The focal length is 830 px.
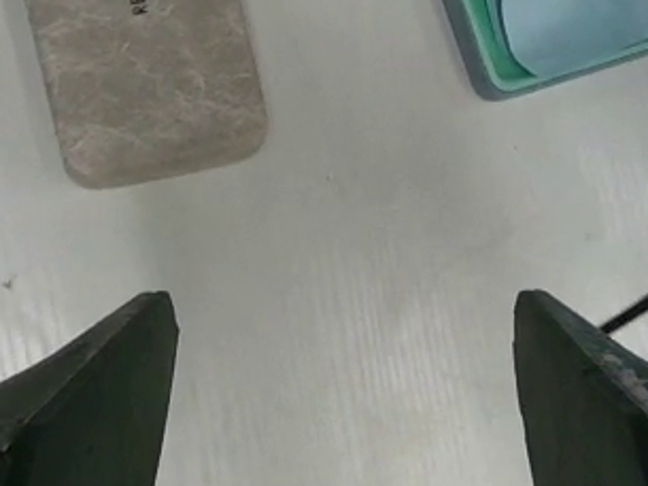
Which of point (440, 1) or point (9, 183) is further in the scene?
point (440, 1)

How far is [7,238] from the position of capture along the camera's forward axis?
0.924ft

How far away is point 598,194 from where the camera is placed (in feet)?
1.065

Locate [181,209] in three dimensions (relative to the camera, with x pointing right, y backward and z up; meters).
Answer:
(-0.050, -0.293, 0.012)

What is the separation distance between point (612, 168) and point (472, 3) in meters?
0.088

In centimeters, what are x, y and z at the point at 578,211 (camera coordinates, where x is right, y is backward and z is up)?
(10.0, -32.3, 1.3)

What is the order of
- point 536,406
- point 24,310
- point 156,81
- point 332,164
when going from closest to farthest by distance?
point 536,406 → point 156,81 → point 24,310 → point 332,164

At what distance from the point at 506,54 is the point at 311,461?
0.166 metres

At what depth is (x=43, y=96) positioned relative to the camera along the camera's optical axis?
0.936 ft

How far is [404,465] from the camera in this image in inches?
12.02

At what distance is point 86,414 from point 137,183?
0.194m

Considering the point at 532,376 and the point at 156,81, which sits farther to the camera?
the point at 156,81

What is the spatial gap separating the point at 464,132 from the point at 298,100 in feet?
0.213

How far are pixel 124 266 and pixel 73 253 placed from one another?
0.017 metres

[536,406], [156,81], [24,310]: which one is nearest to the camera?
[536,406]

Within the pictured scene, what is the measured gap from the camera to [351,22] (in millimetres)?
308

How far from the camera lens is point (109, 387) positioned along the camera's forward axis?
11.0 cm

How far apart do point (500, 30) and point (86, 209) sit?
164 mm

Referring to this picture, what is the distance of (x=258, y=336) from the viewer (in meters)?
0.297

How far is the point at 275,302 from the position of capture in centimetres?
29.8

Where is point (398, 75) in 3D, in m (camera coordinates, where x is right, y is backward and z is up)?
(0.028, -0.310, 0.064)

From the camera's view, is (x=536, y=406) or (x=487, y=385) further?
(x=487, y=385)

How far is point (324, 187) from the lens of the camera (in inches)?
11.94
